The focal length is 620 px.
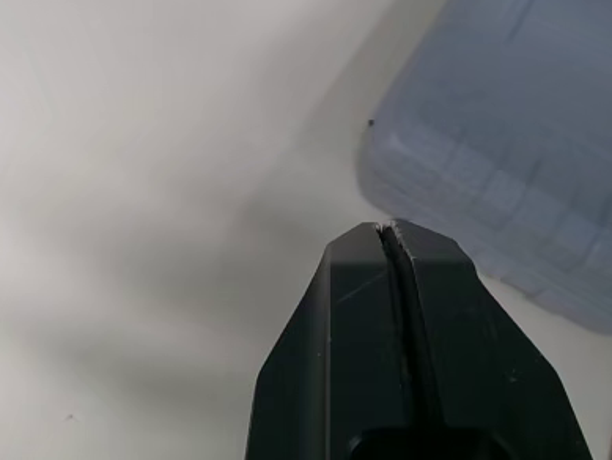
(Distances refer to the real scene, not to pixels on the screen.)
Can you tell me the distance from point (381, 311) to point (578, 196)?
134 millimetres

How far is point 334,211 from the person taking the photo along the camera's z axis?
0.207 m

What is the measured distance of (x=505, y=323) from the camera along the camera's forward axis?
0.217 ft

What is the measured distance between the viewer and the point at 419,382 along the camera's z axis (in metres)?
0.061

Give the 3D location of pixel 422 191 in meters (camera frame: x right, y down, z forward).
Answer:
(0.037, -0.012, 0.192)

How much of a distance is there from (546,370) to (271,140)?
0.164 metres

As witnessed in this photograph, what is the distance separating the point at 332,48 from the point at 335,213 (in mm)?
72

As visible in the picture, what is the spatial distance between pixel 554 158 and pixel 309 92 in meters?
0.090

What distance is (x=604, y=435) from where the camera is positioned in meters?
0.196

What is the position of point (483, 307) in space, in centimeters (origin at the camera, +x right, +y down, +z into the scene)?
(2.0, 0.9, 6.8)

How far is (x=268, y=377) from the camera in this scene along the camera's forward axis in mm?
66

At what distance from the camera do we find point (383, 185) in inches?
8.02

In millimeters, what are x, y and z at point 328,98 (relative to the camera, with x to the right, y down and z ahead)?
(8, -49, 226)

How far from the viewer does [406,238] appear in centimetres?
8.0

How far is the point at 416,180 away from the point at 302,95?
0.197 feet

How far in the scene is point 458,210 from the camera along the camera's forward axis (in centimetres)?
18.9

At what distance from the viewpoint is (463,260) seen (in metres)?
0.074

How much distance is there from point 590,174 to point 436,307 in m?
0.139
